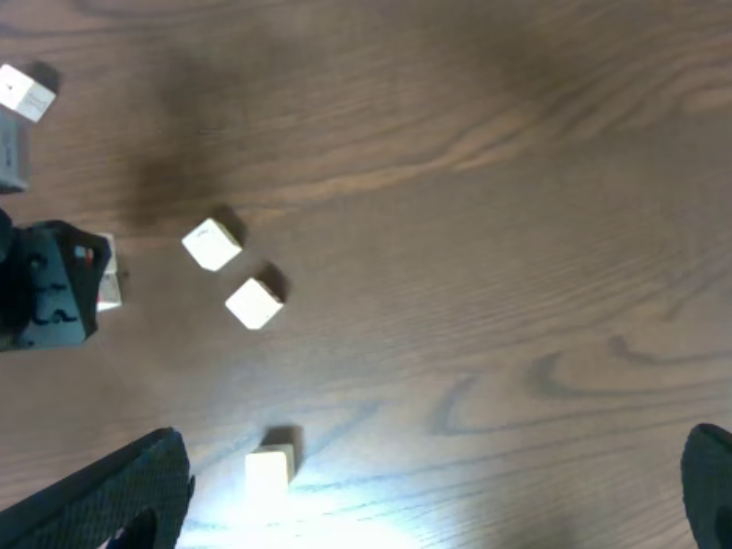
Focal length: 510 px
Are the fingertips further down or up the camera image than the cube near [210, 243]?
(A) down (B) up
A

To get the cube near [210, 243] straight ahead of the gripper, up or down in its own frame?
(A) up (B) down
B

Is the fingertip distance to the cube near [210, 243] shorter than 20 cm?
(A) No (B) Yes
A

